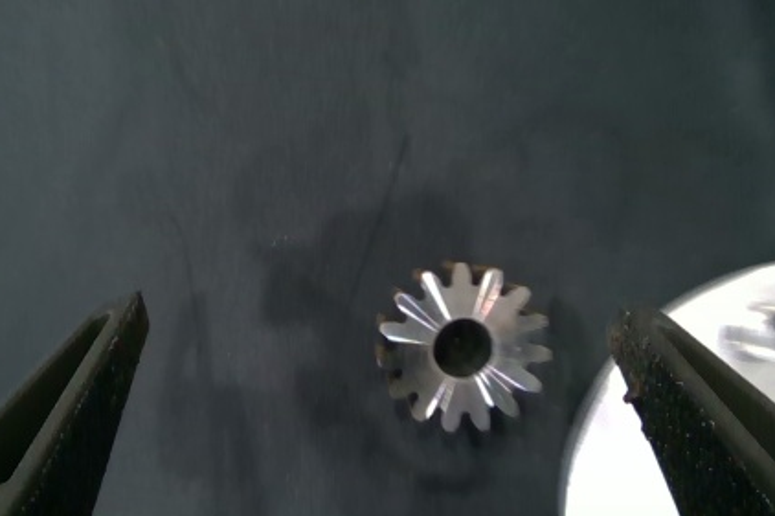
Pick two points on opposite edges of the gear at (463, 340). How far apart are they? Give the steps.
Real size ≈ 3.8 cm
Endpoints: (459, 263), (467, 413)
Apparent size = √((467 - 459)² + (413 - 263)²) = 150 px
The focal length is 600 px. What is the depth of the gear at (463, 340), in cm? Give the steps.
Depth = focal length · real size / apparent size = 600 · 3.8 / 150 = 15.2 cm
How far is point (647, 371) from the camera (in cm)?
10.8
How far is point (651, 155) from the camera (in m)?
0.165
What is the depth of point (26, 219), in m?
0.174
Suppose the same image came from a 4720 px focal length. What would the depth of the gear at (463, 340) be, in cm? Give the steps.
Depth = focal length · real size / apparent size = 4720 · 3.8 / 150 = 119.6 cm
